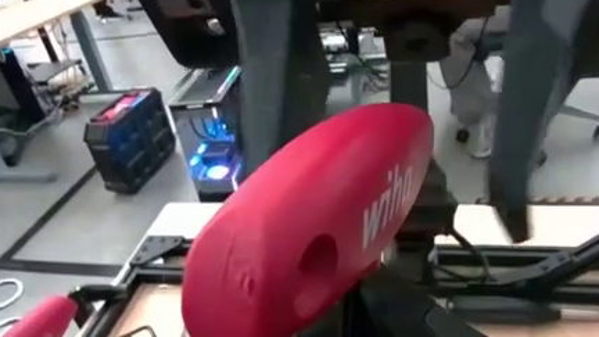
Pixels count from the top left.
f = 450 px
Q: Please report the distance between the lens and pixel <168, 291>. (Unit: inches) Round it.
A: 23
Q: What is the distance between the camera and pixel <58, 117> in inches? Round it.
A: 133
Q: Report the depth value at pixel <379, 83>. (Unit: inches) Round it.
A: 117
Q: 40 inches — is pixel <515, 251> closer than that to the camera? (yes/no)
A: Yes.
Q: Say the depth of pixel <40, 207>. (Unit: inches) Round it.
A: 93
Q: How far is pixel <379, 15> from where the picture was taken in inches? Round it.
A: 6
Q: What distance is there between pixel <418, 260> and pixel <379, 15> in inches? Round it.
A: 16
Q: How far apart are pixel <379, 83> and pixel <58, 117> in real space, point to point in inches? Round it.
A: 93
